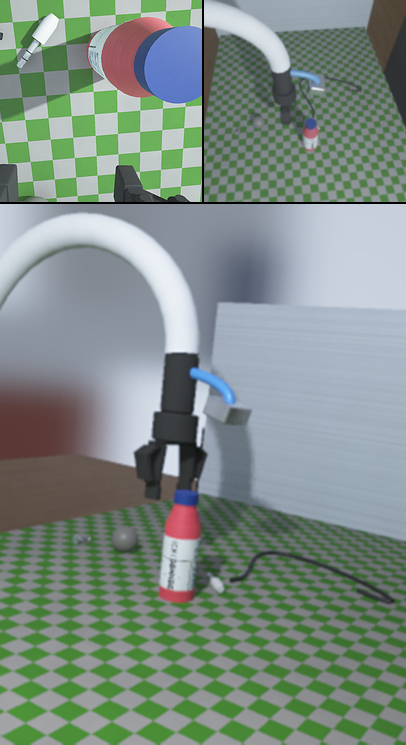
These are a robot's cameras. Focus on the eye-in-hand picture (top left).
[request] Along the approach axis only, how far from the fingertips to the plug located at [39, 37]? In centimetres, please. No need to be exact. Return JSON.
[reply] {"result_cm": 10}
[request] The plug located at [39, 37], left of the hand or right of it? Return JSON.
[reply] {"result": "left"}
